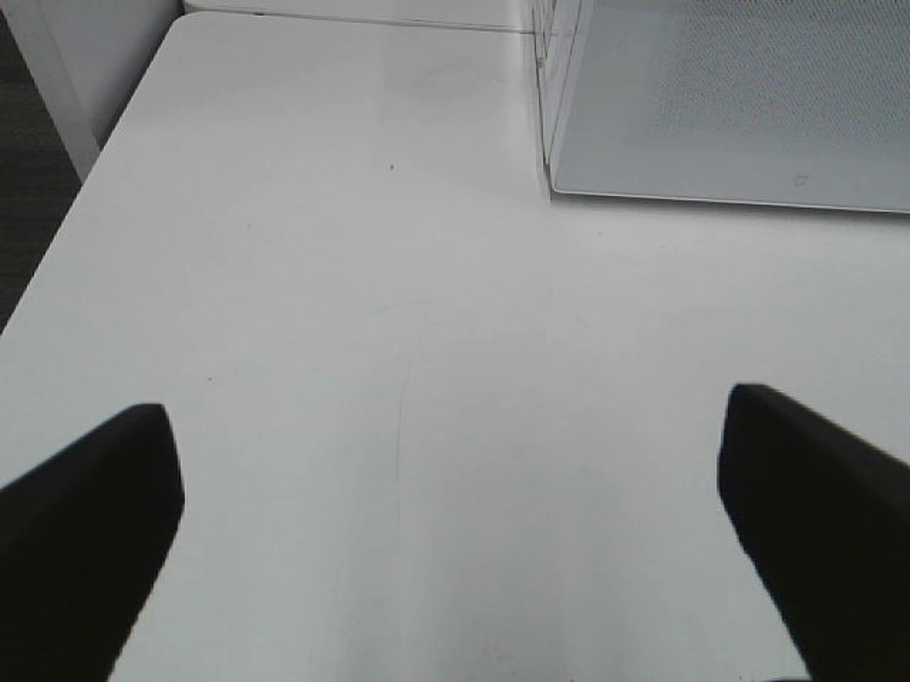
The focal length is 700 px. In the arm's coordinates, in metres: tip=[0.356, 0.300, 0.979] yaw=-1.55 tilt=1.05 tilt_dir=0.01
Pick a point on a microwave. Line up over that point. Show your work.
Microwave: at (725, 100)
Going straight down, the gripper lands: below the picture
Gap right in the picture ~ 0.186 m
Gap up in the picture ~ 0.348 m
Picture right, in the arm's axes = (cos(yaw), sin(yaw)) = (cos(-1.55), sin(-1.55)) = (0.021, -1.000)
Picture up, in the arm's axes = (-sin(yaw), cos(yaw)) = (1.000, 0.021)
Move = gap right * picture right + gap up * picture up = 0.186 * (0.021, -1.000) + 0.348 * (1.000, 0.021) = (0.352, -0.179) m
Goal = tip + move = (0.356, 0.300) + (0.352, -0.179) = (0.708, 0.121) m
Length of the move = sqrt(0.352**2 + (-0.179)**2) = 0.395 m
Lined up before the move (within 0.02 m)? 0.395 >= 0.02, so no
